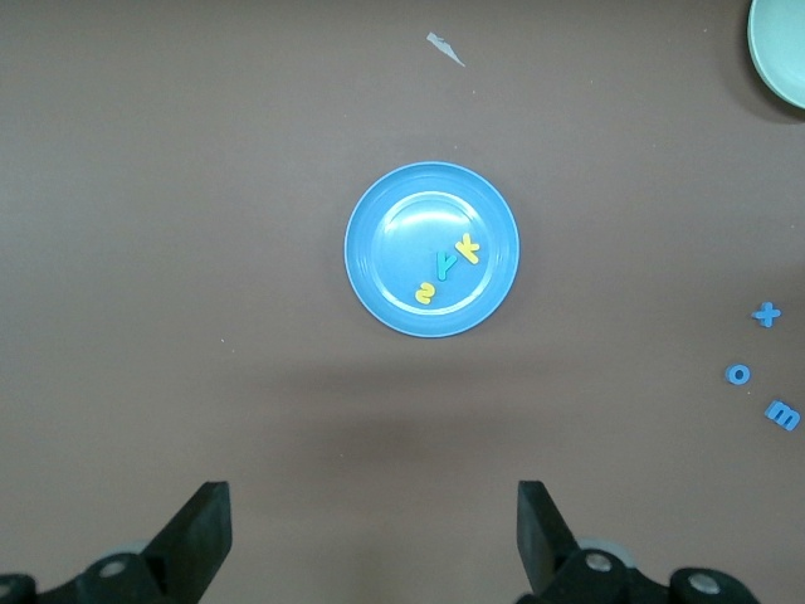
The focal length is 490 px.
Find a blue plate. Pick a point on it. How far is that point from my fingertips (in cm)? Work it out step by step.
Where the fingertips would meet: at (375, 491), depth: about 16.4 cm
Blue plate: at (432, 244), depth: about 56.6 cm
Forward = object depth - fingertip depth = 56.6 - 16.4 = 40.2 cm
Right of the fingertips: about 4.0 cm
Down from the fingertips: about -13.5 cm
Distance = sqrt(forward^2 + right^2 + down^2) = sqrt(40.2^2 + 4.0^2 + (-13.5)^2) = 42.6 cm
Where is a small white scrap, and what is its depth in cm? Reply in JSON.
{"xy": [434, 38], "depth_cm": 54.8}
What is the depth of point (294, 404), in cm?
59.1
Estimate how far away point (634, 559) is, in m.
0.608
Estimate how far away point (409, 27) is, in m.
0.547
